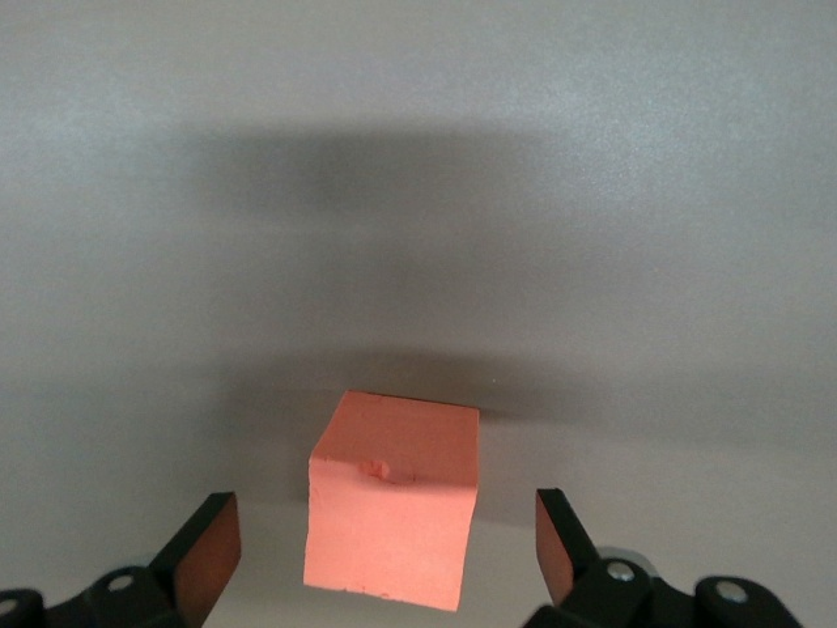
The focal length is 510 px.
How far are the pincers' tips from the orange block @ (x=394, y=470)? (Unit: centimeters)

2.2 cm

